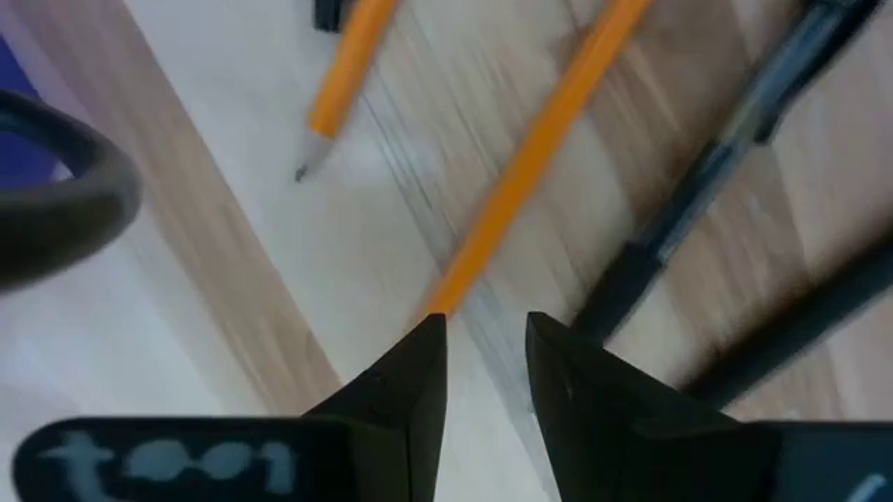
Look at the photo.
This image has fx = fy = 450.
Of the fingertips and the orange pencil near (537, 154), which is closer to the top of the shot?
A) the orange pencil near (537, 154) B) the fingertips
A
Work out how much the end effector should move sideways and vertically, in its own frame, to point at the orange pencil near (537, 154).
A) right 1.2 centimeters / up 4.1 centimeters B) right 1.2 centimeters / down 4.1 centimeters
A
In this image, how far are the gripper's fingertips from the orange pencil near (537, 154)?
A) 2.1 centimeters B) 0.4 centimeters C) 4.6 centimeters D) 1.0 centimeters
C
